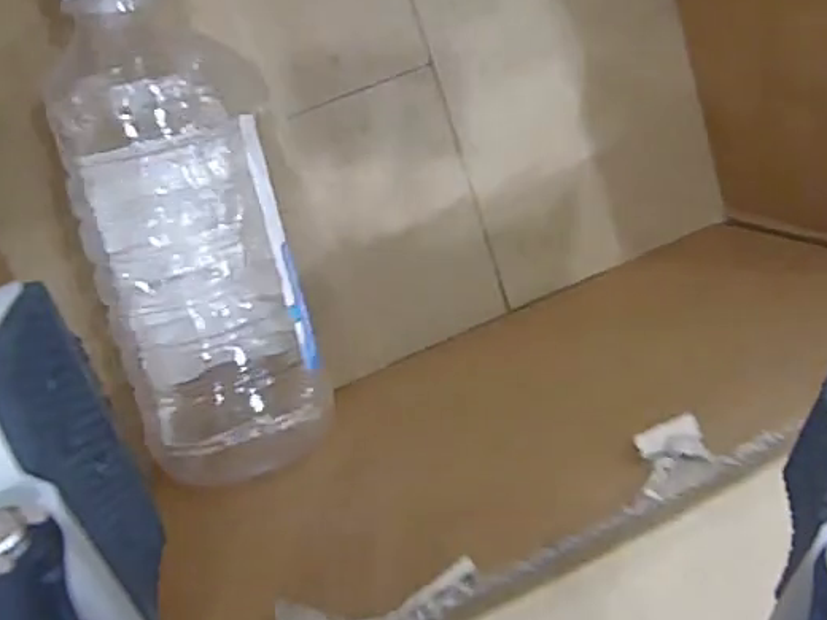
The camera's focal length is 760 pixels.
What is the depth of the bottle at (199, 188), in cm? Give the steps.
Actual span ≈ 6.2 cm
Opposite edges: (79, 221), (266, 171)
Span in the image = √((266 − 79)² + (221 − 171)²) = 194 px
Depth = focal length × actual span ÷ span in the image = 760 × 6.2 ÷ 194 = 24.3 cm
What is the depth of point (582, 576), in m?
0.19
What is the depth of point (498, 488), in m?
0.22
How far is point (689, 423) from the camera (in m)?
0.21
